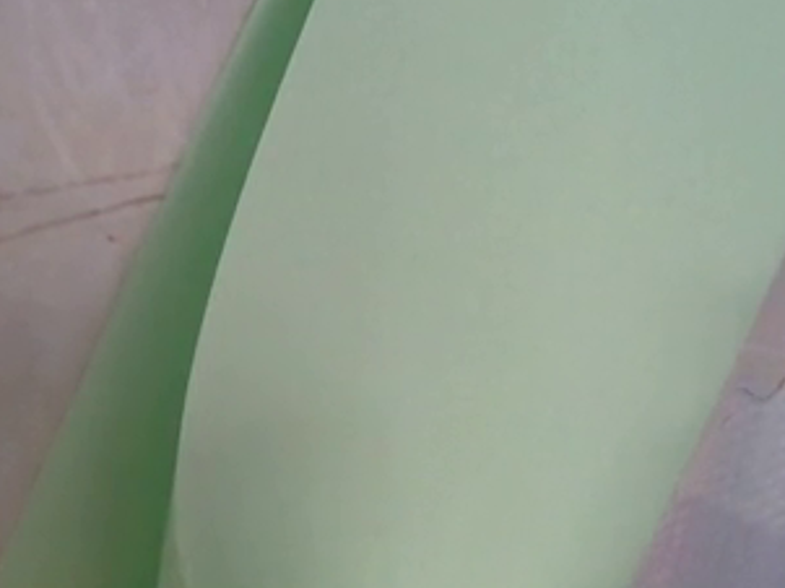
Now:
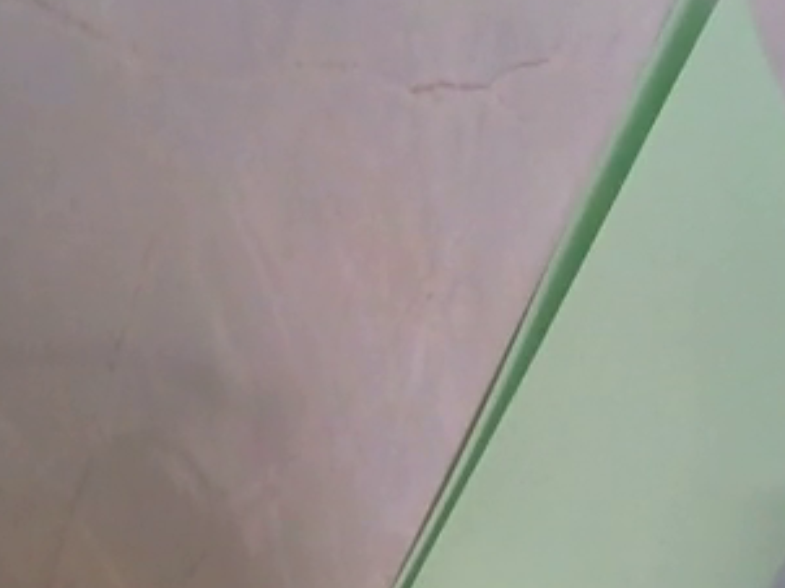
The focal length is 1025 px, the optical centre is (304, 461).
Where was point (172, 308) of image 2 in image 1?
out of view
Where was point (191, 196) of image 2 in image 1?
out of view
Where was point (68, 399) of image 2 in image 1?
out of view
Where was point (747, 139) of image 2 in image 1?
out of view
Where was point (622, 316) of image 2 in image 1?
out of view
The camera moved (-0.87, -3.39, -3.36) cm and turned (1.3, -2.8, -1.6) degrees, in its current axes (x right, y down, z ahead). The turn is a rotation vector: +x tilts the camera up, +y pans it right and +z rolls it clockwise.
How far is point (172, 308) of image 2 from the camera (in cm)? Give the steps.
In image 1: out of view, so can't triangulate
Depth by eye ≈ 6.5 cm
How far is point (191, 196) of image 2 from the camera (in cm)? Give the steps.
In image 1: out of view, so can't triangulate
Depth by eye ≈ 6.2 cm
